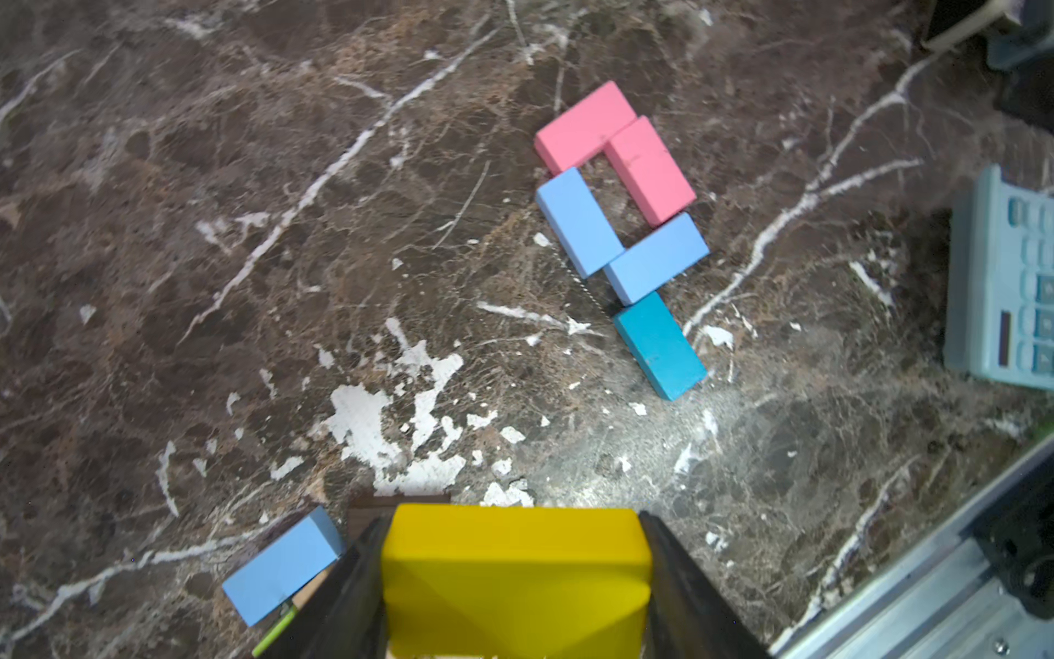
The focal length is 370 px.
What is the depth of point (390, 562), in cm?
7.9
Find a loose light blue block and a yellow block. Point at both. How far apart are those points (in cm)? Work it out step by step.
Loose light blue block: at (278, 566), depth ≈ 21.2 cm
Yellow block: at (513, 575), depth ≈ 7.9 cm
Offset in the image plane ≈ 15.7 cm
Depth offset = 21.2 − 7.9 = 13.3 cm
Straight-line distance = √(offset in the image plane² + depth offset²) = √(15.7² + 13.3²) = 20.6 cm
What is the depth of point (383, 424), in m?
0.234
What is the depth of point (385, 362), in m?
0.236
